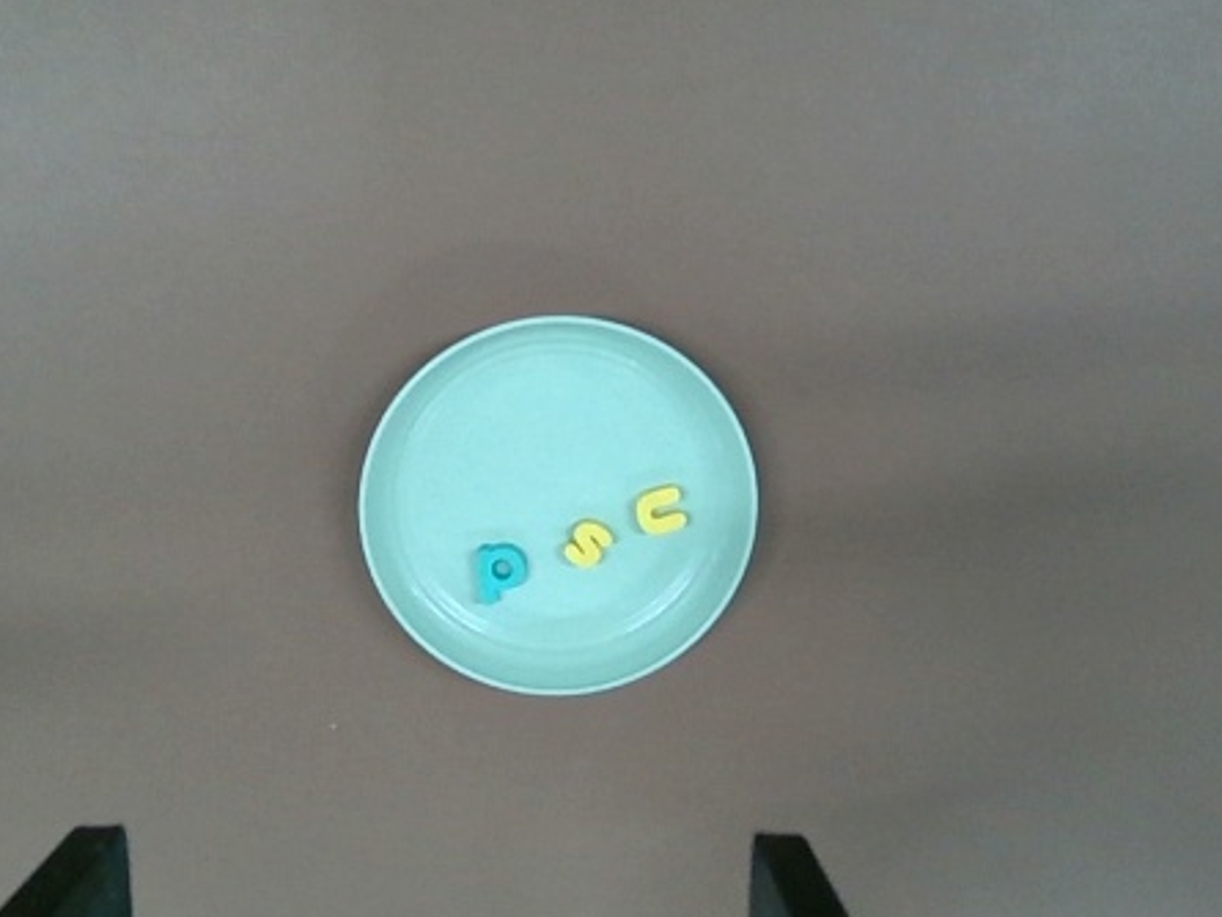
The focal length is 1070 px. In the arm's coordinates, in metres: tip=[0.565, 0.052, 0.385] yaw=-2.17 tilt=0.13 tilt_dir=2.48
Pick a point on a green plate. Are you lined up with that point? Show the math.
Green plate: at (542, 418)
Going straight down, the gripper lands at: (496, 406)
Error right in the picture ~ 0.023 m
Error up in the picture ~ -0.007 m
Picture right, in the arm's axes = (cos(yaw), sin(yaw)) = (cos(-2.17), sin(-2.17)) = (-0.564, -0.826)
Picture up, in the arm's axes = (-sin(yaw), cos(yaw)) = (0.826, -0.564)
Move = error right * picture right + error up * picture up = 0.023 * (-0.564, -0.826) + (-0.007) * (0.826, -0.564) = (-0.019, -0.015) m
Target = tip + move = (0.565, 0.052) + (-0.019, -0.015) = (0.546, 0.037) m
Length of the move = sqrt((-0.019)**2 + (-0.015)**2) = 0.024 m
Lined up (within 0.02 m)? 0.024 >= 0.02, so no
